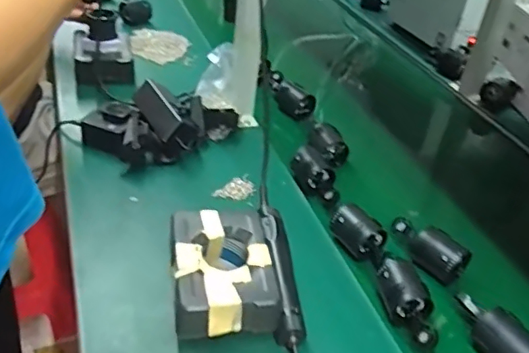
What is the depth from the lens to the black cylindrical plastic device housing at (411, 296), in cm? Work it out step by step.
Edges: (387, 254), (427, 349)
Physical span across the line of sight ≈ 12.7 cm
Span in pixels = √((427 - 387)² + (349 - 254)²) = 103 px
Focal length ≈ 540 px
Depth = focal length × physical span / span in pixels = 540 × 12.7 / 103 = 66.6 cm
